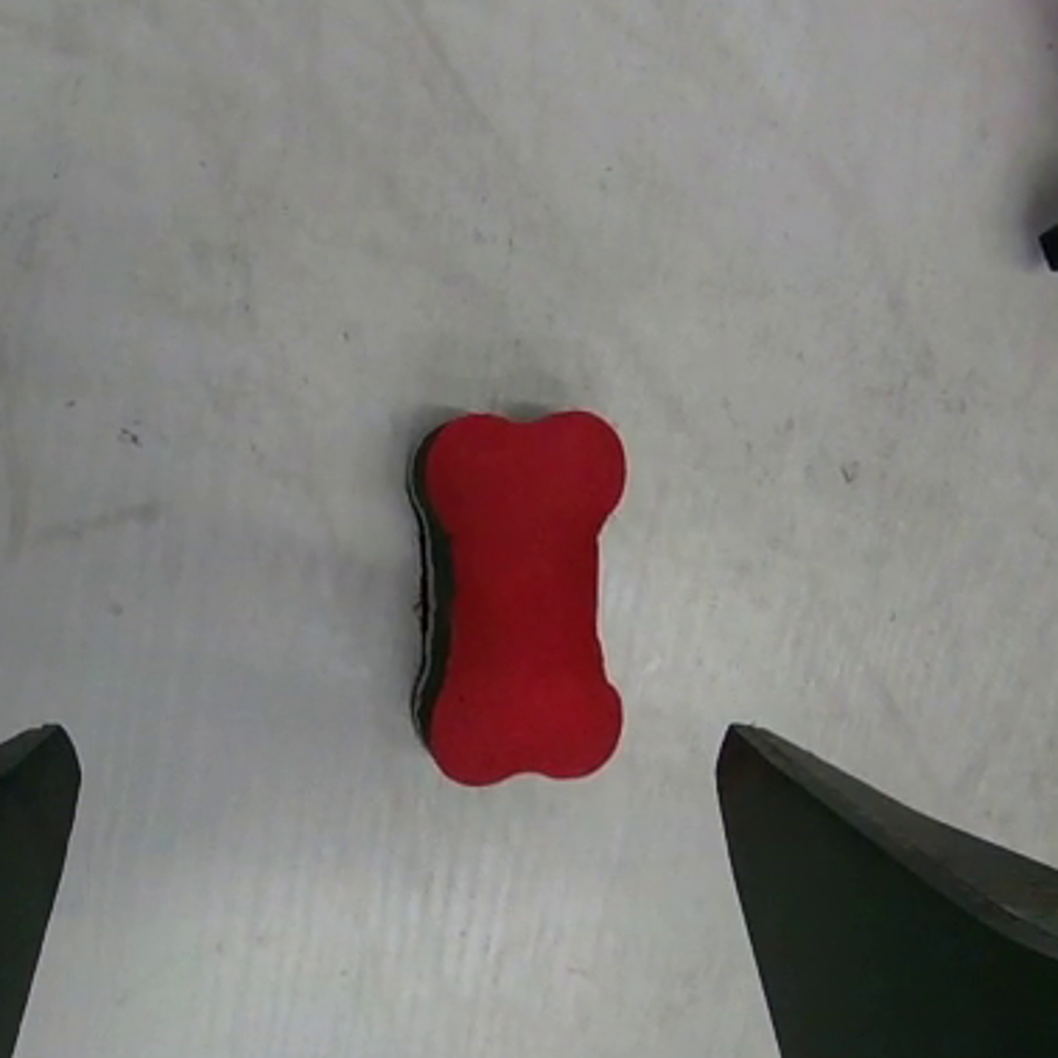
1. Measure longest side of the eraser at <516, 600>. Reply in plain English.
6.8cm or so.
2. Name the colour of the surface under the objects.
The surface is light grey.
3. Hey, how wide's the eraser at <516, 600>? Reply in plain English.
Probably around 3.6cm.
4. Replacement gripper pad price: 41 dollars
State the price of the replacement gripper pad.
41 dollars
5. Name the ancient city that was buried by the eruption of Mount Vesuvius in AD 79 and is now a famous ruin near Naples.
Pompeii
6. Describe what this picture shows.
A red, bone-shaped object with a dark side lies on a scuffed, pale grey surface between two dark gripper fingers.
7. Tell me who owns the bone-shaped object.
I can't tell who owns it from the photo.
